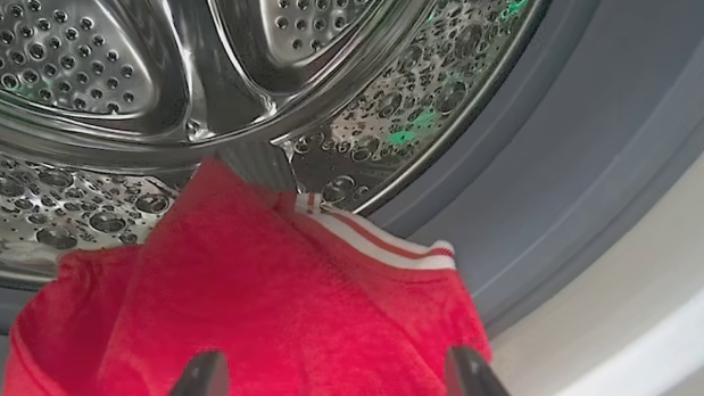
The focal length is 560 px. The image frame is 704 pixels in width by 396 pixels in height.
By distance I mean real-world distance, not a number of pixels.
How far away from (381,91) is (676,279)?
308mm

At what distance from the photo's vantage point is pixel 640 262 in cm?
20.3

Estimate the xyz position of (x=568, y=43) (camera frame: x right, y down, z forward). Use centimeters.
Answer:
(7.4, -5.2, 20.4)

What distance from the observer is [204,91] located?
485 mm

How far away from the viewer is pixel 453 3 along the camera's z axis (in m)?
0.441

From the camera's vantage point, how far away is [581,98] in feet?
0.630

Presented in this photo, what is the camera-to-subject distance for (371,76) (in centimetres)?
49.1

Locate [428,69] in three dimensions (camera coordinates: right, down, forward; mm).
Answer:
(57, -94, 443)

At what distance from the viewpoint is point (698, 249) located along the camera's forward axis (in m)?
0.200

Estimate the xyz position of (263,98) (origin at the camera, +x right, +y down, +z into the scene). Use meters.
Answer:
(-0.076, -0.085, 0.500)

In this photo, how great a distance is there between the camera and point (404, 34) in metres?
0.477

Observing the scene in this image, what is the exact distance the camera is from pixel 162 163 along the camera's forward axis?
0.484 m

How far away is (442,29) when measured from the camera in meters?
0.445
